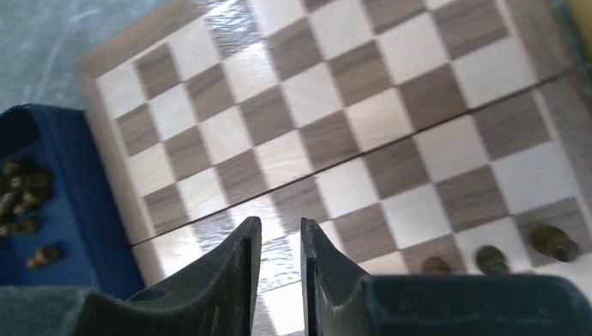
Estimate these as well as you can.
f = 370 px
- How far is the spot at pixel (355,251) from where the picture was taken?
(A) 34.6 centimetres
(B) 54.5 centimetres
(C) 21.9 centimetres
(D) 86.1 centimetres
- (C) 21.9 centimetres
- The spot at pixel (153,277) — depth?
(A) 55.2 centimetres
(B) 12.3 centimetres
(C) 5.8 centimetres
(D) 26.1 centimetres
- (D) 26.1 centimetres
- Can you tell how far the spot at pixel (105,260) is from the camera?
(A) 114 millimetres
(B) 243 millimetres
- (B) 243 millimetres
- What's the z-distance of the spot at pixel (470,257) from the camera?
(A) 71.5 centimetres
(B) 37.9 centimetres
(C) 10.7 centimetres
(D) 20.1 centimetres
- (D) 20.1 centimetres
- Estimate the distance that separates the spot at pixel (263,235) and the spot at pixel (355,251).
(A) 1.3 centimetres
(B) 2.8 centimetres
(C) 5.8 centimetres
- (C) 5.8 centimetres
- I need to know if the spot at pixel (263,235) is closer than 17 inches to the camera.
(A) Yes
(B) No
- (A) Yes
